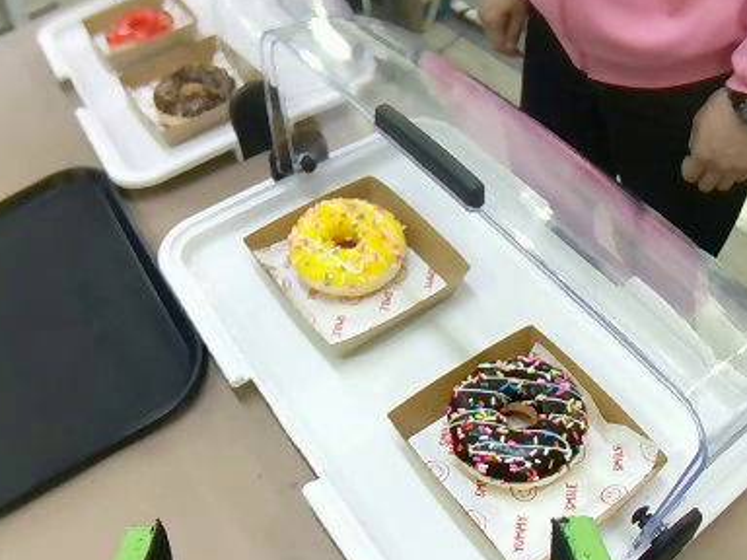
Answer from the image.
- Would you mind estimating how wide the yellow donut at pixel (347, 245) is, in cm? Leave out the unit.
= 8.9
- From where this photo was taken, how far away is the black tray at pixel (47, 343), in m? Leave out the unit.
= 0.546
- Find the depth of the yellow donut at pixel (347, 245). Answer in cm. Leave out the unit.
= 55.6
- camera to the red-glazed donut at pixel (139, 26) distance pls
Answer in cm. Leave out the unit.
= 81.5
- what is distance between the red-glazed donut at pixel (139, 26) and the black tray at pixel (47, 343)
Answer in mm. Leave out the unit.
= 481
